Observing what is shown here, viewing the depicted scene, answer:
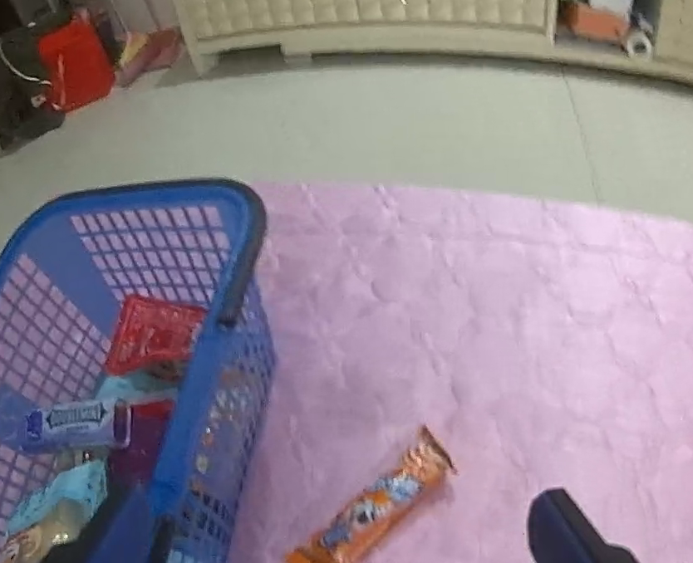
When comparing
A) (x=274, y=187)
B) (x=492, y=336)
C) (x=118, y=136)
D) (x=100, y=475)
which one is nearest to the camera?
(x=100, y=475)

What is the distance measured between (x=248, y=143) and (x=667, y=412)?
1176 millimetres

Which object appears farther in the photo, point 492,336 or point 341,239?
point 341,239

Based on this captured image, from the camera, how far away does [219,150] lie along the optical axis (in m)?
1.267

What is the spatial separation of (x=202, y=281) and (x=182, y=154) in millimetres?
1088

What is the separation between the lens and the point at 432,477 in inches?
10.05

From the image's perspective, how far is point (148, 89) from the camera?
158.8 centimetres

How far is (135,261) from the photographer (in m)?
0.312

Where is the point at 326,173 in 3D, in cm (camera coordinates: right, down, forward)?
(-4.5, -24.7, 113.8)

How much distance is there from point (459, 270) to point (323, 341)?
112 millimetres

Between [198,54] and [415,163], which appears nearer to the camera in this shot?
[415,163]

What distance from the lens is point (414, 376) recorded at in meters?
0.314

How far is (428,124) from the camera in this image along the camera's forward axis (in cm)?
121.0

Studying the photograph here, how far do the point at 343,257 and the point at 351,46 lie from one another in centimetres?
124.7

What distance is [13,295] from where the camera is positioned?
0.888 ft

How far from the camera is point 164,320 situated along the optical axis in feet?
1.046

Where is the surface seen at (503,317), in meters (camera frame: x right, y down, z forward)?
(0.107, 0.023, 0.333)

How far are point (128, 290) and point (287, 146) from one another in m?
0.955

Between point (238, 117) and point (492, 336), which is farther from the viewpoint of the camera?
point (238, 117)

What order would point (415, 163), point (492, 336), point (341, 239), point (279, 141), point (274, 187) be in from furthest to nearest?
point (279, 141), point (415, 163), point (274, 187), point (341, 239), point (492, 336)

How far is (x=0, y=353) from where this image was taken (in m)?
0.258

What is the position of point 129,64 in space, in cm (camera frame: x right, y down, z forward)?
(-79.2, -83.3, 164.9)

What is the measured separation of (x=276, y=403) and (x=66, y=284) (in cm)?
16.7
